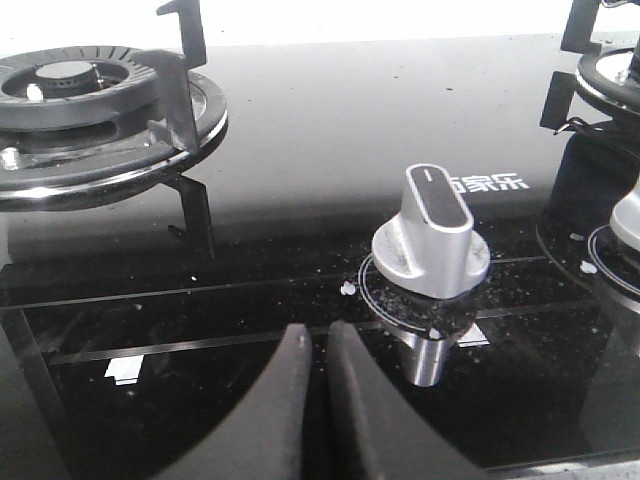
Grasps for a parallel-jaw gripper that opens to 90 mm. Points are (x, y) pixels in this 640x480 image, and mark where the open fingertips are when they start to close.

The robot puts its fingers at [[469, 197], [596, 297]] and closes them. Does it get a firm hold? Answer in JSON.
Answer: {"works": false, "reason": "misses"}

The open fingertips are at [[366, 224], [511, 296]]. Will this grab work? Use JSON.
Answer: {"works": true}

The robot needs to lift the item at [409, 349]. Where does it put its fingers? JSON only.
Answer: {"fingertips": [[375, 214], [466, 330]]}

